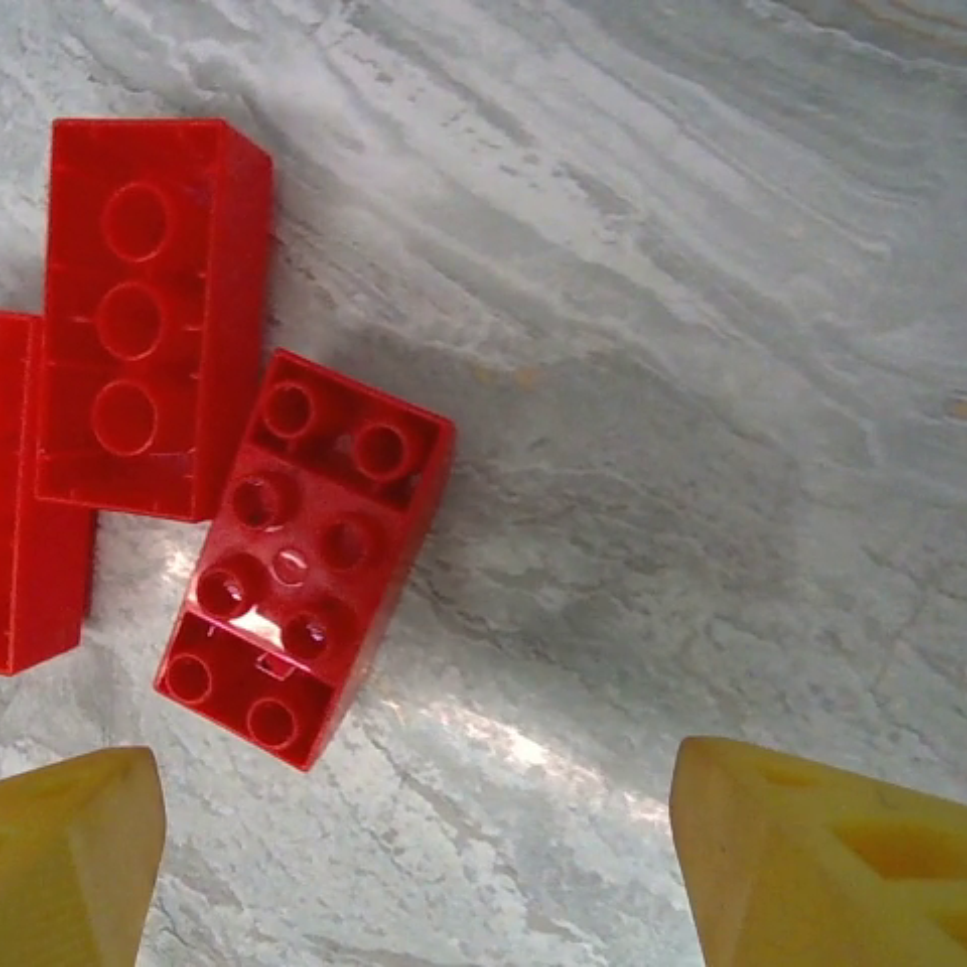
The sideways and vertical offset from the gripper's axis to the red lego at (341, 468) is 1.2 cm to the left and 2.0 cm up.
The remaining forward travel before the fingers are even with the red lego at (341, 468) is 4.7 cm.
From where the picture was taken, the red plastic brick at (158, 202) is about 12.8 cm away.
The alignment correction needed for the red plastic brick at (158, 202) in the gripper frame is 4.2 cm to the left and 5.9 cm up.
